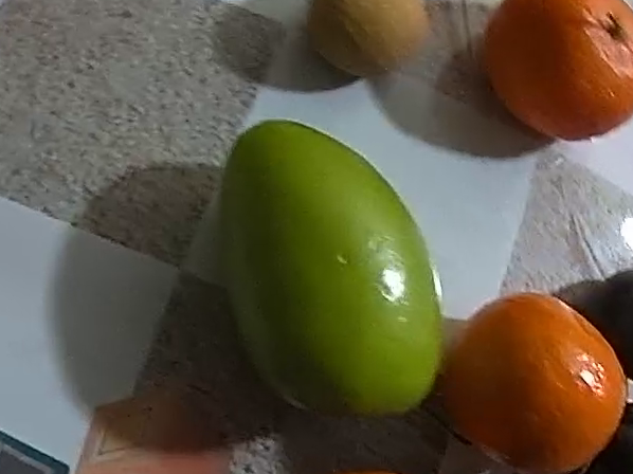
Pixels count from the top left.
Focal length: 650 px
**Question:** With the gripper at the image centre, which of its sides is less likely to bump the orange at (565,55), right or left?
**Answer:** Left.

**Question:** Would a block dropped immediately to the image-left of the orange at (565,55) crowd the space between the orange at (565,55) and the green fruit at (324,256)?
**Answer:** Yes.

